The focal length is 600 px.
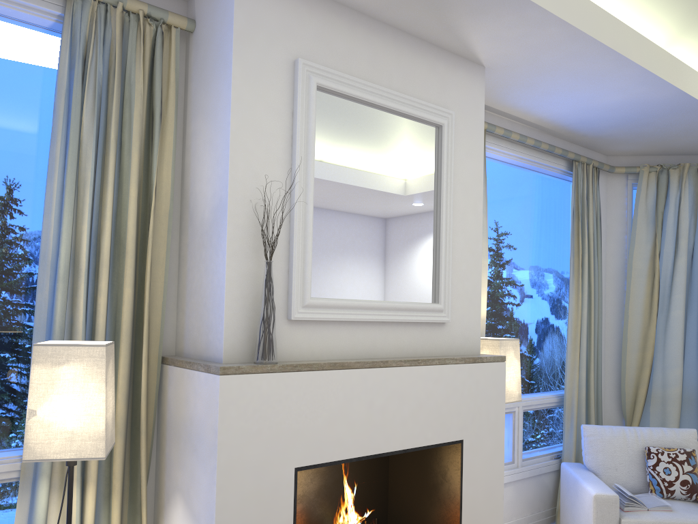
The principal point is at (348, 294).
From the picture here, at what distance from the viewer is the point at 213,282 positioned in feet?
6.81

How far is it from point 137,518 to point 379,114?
1.78m

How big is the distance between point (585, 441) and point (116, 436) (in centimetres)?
260

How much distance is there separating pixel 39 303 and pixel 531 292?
9.54ft

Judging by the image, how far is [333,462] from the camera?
7.07 feet

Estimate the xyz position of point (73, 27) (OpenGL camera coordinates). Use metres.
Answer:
(-0.92, 0.89, -2.02)

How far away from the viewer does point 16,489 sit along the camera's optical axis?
1968 mm

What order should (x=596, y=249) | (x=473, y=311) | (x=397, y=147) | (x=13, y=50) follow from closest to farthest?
(x=13, y=50) → (x=397, y=147) → (x=473, y=311) → (x=596, y=249)

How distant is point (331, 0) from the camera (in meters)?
2.30

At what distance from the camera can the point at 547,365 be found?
13.1ft

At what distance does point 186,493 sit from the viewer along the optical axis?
6.65 ft

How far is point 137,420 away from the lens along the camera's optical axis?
2170mm

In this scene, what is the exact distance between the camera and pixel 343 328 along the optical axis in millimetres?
2318

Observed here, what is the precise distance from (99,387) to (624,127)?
11.2 ft

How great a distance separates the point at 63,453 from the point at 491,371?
5.86 ft

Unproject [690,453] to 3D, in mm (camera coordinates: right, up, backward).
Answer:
(1872, -870, -3306)

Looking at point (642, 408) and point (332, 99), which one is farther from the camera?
point (642, 408)

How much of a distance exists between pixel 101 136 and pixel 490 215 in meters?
2.30

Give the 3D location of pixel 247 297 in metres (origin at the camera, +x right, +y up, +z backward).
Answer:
(-0.34, -0.01, -2.06)

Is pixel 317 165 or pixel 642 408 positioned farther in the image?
pixel 642 408

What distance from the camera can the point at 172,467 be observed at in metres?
2.13

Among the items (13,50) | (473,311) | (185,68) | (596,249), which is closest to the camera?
(13,50)

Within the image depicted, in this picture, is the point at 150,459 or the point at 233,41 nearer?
the point at 233,41
